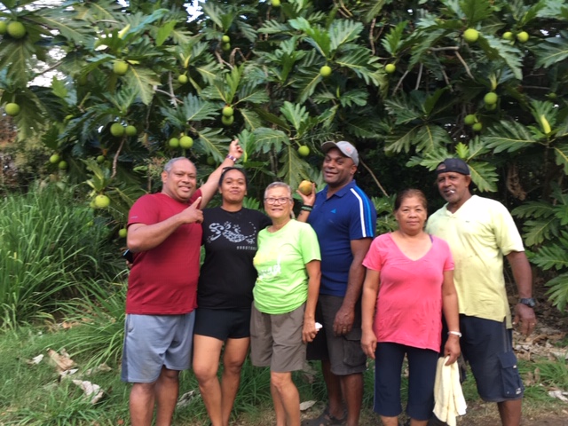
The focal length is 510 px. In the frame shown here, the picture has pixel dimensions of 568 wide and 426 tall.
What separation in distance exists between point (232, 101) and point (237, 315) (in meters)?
1.99

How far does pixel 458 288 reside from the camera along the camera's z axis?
3.19m

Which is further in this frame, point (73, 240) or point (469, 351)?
point (73, 240)

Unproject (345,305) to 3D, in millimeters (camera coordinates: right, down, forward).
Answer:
(401, 602, 3289)

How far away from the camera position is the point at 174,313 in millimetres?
3232

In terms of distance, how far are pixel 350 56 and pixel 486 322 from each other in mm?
2426

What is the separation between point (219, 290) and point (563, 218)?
306 cm

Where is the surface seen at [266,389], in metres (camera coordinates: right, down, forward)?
(-0.14, 1.44, 4.15)

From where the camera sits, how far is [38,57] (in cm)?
362

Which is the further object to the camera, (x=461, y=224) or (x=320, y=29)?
(x=320, y=29)

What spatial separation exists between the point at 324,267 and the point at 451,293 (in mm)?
851

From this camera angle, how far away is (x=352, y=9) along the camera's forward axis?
4992 mm

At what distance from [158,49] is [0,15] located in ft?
3.44

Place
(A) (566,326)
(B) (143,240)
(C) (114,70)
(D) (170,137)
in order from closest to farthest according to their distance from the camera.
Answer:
(B) (143,240), (C) (114,70), (D) (170,137), (A) (566,326)

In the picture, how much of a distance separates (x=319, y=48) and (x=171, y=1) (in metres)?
1.84

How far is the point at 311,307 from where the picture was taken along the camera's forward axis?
10.8 feet

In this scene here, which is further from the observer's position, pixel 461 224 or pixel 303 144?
pixel 303 144

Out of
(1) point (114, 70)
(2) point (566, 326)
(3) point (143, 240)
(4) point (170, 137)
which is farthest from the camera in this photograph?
(2) point (566, 326)

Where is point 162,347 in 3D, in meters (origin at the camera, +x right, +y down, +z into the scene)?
(-0.78, 0.86, 3.25)

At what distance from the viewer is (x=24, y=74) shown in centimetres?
352

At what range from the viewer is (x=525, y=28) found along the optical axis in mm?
4414

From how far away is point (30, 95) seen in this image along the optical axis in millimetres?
3842

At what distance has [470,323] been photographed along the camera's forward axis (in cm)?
318
